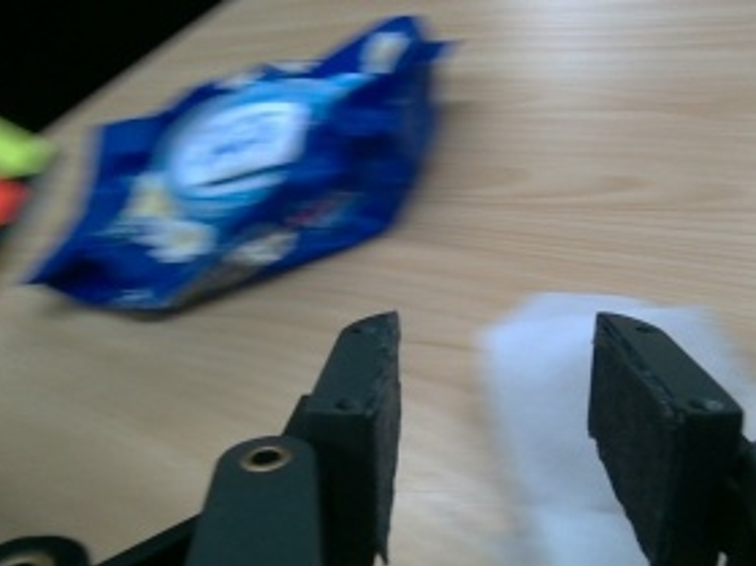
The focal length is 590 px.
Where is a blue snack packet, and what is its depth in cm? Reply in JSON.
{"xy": [307, 196], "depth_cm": 24.1}
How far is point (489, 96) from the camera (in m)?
0.314
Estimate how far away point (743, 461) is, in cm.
7.1
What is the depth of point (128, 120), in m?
0.322
